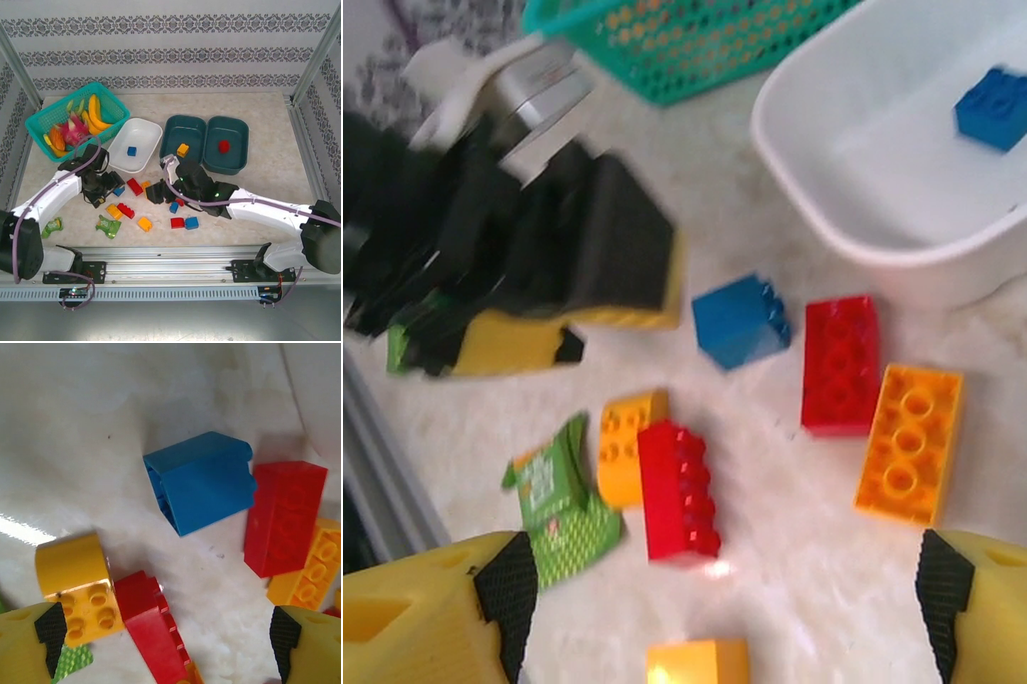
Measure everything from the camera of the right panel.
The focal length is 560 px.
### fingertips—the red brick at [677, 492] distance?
around 6.4in

